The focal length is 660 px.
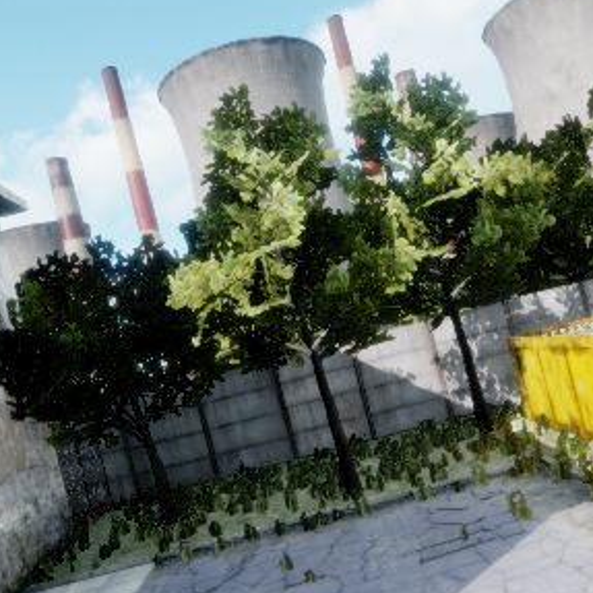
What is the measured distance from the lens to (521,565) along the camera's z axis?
9.47 metres

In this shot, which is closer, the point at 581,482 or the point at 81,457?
the point at 581,482

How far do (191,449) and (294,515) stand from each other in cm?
864

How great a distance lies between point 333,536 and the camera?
43.5 feet

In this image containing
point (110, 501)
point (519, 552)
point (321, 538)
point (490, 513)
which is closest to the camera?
point (519, 552)

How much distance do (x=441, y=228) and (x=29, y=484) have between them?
12856 mm

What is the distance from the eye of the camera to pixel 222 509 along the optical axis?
60.3 feet

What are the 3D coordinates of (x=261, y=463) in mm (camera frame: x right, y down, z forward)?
(-1237, 6121, 23524)

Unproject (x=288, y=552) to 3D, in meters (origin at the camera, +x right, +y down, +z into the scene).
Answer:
(-0.15, 5.17, 12.92)

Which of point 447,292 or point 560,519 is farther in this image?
point 447,292

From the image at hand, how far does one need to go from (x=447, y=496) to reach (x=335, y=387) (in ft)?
32.7

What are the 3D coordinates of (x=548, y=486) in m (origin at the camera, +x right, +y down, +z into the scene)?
(5.07, 3.86, 12.91)

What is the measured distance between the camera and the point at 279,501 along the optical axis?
57.9ft

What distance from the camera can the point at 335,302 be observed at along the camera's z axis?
16077mm

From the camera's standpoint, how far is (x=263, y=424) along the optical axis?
23.6 meters

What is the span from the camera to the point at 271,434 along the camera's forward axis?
23566 mm

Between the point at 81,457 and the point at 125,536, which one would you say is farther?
the point at 81,457

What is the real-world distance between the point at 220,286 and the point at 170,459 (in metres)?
10.3

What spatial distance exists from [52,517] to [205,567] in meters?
6.62

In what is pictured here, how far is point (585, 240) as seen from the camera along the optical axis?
79.5 ft

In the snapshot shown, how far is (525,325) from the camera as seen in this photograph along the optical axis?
2391 centimetres

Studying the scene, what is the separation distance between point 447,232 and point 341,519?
325 inches

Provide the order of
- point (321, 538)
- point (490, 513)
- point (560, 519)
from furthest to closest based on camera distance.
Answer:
point (321, 538) > point (490, 513) > point (560, 519)
